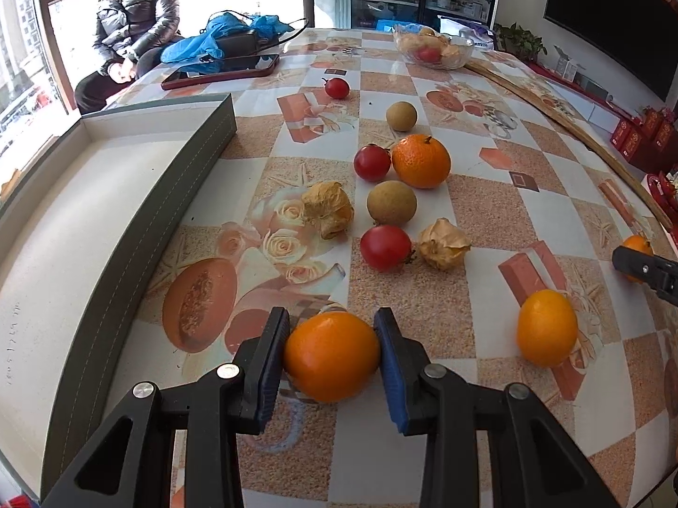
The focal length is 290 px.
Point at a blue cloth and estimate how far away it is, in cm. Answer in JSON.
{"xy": [226, 24], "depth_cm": 33.2}
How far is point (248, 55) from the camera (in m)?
0.360
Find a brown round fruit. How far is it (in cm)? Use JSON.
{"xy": [391, 202], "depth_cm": 14.8}
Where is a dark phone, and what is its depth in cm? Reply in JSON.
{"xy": [231, 68], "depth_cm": 31.5}
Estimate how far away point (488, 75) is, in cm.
34.1
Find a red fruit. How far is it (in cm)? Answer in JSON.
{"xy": [373, 160], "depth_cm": 17.2}
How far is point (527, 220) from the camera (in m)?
0.168
